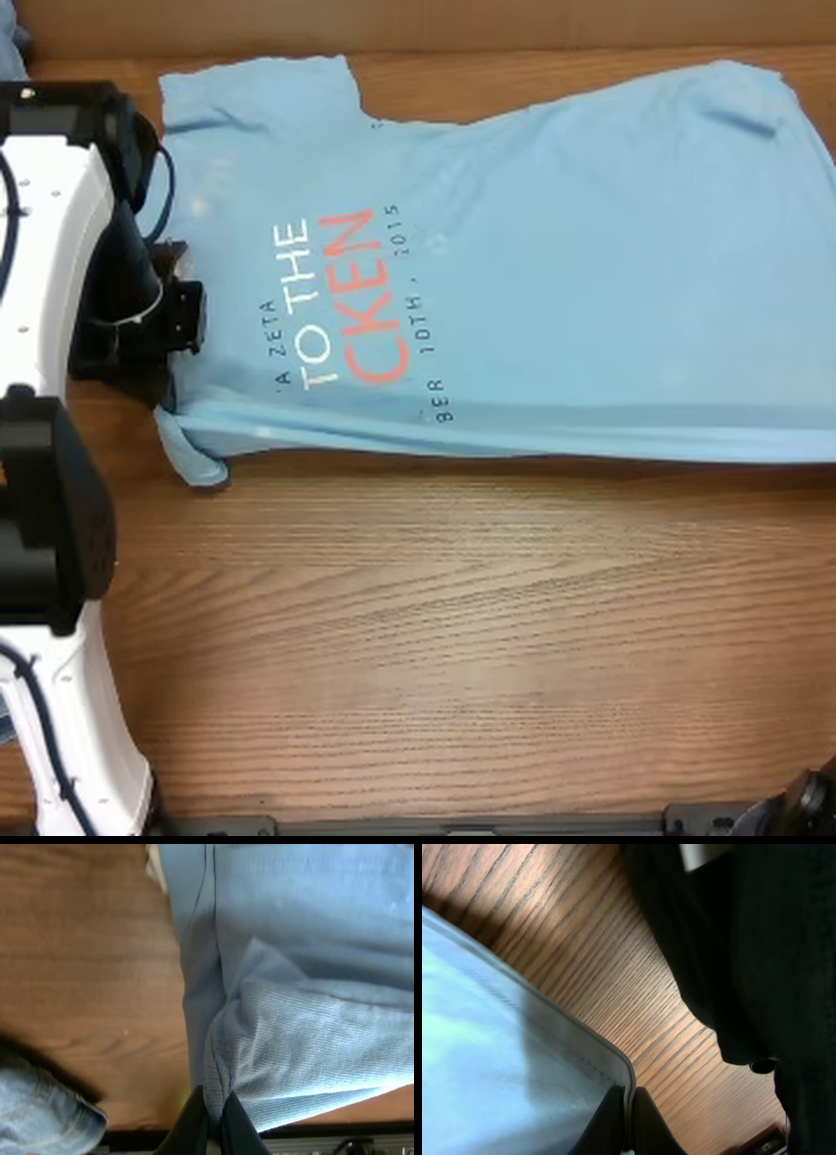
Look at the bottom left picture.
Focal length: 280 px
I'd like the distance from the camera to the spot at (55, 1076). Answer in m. 0.283 m.
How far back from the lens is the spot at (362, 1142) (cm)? 39.5 cm.
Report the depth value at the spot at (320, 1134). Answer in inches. 15.6 in.
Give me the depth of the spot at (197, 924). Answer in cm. 16.0 cm.
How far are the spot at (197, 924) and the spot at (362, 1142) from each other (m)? 0.413 m.
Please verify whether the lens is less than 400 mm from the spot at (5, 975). Yes.
